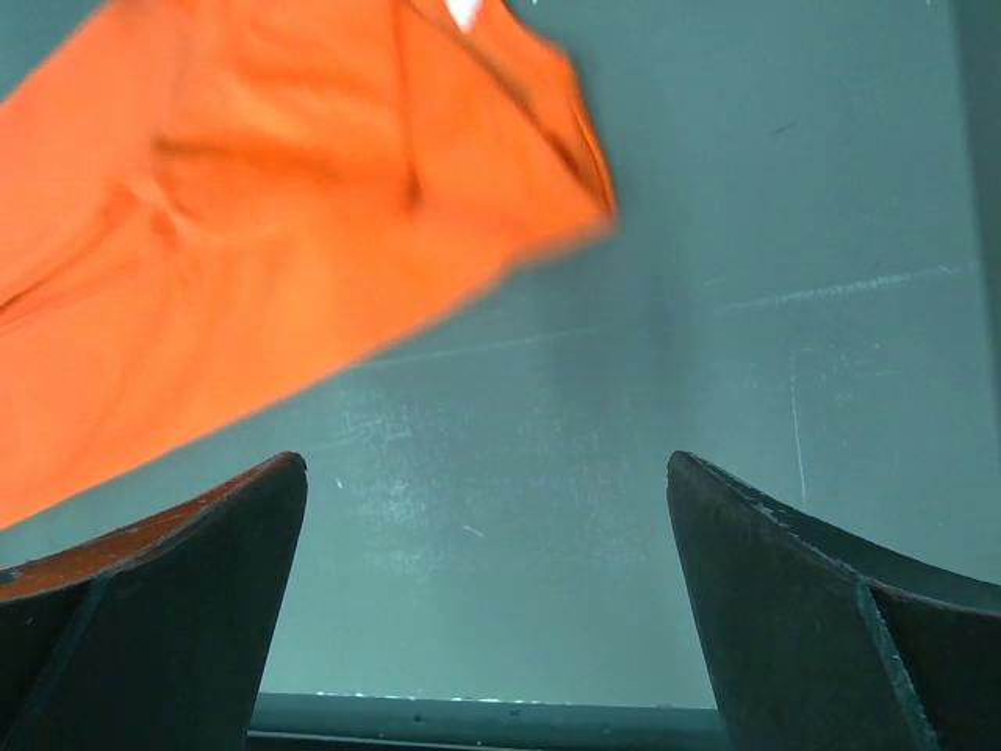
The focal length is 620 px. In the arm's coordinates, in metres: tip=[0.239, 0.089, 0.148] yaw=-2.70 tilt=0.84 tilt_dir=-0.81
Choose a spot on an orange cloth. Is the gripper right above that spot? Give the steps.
Orange cloth: at (255, 188)
Where the gripper would land: (590, 401)
Offset right in the image ≈ -0.172 m
Offset up in the image ≈ 0.104 m
Image right, in the arm's axes = (cos(yaw), sin(yaw)) = (cos(-2.70), sin(-2.70)) = (-0.904, -0.427)
Image up, in the arm's axes = (-sin(yaw), cos(yaw)) = (0.427, -0.904)
Move = offset right × image right + offset up × image up = -0.172 × (-0.904, -0.427) + 0.104 × (0.427, -0.904) = (0.200, -0.021) m
Target = tip + move = (0.239, 0.089) + (0.200, -0.021) = (0.439, 0.068) m
Length of the move = √(0.200² + (-0.021)²) = 0.201 m
Lined up (within 0.02 m)? 0.201 ≥ 0.02, so no
